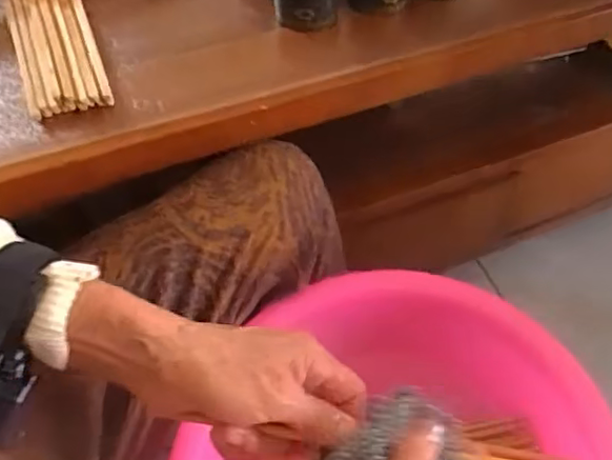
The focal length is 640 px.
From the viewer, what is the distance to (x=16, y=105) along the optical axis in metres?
0.463

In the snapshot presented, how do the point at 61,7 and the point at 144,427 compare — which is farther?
the point at 61,7

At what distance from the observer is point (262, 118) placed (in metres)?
0.471

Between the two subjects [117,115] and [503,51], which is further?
[503,51]

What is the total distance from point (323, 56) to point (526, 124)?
34.3cm

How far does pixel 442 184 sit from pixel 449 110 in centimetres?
13.5

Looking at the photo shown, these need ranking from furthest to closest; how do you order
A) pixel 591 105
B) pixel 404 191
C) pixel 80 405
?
pixel 591 105, pixel 404 191, pixel 80 405

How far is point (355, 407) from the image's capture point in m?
0.348

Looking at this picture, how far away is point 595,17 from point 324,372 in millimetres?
397

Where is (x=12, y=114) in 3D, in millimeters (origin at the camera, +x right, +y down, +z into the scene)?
(-207, -82, 458)

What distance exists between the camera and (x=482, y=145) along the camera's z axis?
2.294ft

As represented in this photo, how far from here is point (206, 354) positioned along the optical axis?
316 mm

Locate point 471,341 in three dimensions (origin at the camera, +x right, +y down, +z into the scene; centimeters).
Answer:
(13.3, 8.9, 50.8)

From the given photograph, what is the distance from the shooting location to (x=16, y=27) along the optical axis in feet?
1.640

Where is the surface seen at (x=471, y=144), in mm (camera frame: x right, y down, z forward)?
(187, -96, 707)

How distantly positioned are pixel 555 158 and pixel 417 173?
0.179 m

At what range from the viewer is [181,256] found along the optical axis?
443 mm

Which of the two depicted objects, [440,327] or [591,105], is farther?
[591,105]

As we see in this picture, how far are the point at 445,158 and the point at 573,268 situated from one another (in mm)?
367

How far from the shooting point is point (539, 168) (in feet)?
2.420

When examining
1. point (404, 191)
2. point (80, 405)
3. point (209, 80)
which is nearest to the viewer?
point (80, 405)

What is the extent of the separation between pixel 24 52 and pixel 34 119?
68mm

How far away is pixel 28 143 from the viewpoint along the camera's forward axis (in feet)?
1.452
